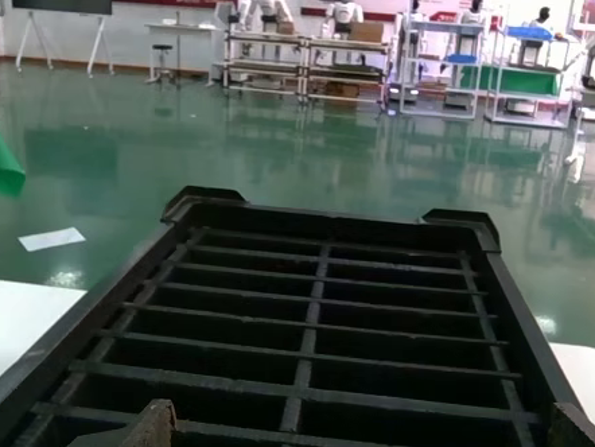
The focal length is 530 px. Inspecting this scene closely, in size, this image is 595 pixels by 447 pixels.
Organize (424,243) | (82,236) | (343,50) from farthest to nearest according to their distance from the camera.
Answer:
(343,50)
(82,236)
(424,243)

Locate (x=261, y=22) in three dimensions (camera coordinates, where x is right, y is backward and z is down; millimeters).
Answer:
(-422, -6170, -2398)

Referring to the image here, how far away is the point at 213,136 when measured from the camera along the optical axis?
457.3 centimetres

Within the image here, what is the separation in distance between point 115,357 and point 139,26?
6986 mm

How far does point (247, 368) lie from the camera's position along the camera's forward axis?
379 mm

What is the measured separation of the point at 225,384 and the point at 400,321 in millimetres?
155

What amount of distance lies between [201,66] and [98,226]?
173.65 inches

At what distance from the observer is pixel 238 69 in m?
6.224

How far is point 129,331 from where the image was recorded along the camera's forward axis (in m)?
0.407

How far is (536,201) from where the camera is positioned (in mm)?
3572

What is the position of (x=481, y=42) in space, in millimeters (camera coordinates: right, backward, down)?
(2014, -5545, -1985)

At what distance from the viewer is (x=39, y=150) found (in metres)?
3.948

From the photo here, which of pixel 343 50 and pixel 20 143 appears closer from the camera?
pixel 20 143

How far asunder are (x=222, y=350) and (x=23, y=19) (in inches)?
301.57

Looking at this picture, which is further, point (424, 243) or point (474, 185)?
point (474, 185)

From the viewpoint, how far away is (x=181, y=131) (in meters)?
4.717

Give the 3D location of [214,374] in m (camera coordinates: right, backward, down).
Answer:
(-0.057, -0.382, 0.106)

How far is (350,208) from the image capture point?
3.126m

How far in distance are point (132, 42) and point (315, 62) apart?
241.6 centimetres

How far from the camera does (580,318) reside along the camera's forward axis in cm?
220.2

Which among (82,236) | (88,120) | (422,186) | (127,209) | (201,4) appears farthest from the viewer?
(201,4)

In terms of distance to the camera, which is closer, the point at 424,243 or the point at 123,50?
the point at 424,243

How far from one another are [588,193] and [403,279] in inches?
153.89
